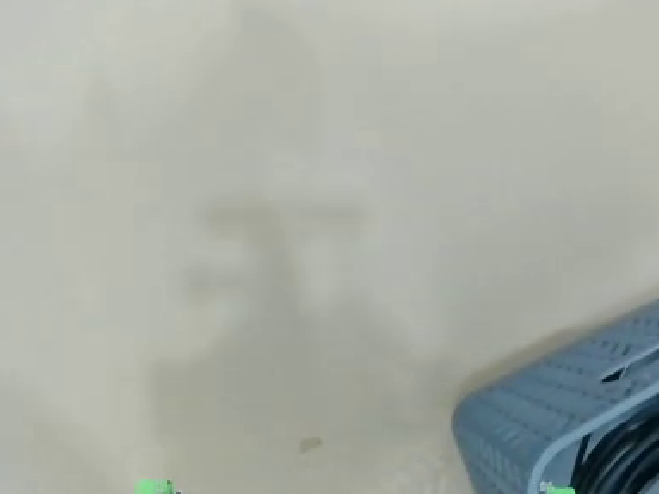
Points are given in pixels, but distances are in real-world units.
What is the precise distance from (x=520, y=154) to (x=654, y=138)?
8.5 cm

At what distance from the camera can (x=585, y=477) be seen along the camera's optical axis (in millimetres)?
314

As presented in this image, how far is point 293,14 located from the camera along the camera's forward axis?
335mm

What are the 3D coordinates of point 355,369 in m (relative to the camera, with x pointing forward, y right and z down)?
(0.341, 0.014, 0.067)

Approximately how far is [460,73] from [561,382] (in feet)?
0.601

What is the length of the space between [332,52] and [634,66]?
17.9 cm

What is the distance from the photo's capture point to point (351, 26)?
35.0 centimetres

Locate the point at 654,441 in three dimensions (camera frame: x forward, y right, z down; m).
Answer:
(0.312, 0.185, 0.108)

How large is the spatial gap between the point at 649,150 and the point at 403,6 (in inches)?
6.60

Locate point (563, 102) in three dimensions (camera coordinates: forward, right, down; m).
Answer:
(0.342, 0.133, -0.087)

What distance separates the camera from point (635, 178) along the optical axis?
33.4 cm

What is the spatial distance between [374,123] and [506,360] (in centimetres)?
15.3

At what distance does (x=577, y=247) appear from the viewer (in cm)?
33.4

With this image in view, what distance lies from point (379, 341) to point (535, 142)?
14.4 cm

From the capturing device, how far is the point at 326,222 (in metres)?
0.347

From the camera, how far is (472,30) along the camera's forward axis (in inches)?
13.78

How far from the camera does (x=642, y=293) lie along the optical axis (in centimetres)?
32.8

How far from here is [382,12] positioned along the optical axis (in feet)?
1.160
